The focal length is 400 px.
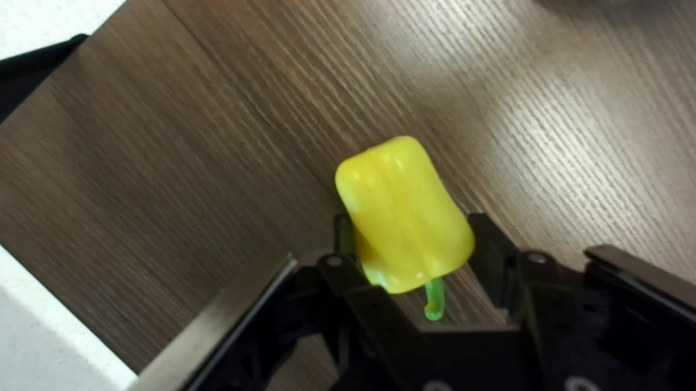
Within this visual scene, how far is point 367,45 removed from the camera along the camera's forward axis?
178mm

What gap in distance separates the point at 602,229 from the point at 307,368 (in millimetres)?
165

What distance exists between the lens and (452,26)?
175 mm

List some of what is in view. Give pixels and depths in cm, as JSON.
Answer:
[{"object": "bright yellow pepper", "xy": [404, 212], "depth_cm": 15.9}]

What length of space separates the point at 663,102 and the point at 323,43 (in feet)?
0.510

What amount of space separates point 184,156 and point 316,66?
0.076 m

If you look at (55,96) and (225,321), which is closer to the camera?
(225,321)

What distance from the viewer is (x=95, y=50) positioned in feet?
0.595

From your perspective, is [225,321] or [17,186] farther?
[17,186]

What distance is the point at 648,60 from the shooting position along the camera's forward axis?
17.7cm

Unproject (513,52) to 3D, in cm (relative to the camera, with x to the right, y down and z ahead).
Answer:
(7.2, -6.4, 17.7)

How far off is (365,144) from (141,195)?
0.368 ft

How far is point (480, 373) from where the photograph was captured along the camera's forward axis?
0.271 feet

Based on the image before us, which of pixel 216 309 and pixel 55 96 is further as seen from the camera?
pixel 55 96

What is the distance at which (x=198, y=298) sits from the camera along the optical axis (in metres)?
0.207

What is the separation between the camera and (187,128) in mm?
188

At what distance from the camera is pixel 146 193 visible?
0.195 m

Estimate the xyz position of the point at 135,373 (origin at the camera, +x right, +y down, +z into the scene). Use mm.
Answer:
(-118, 97, 219)
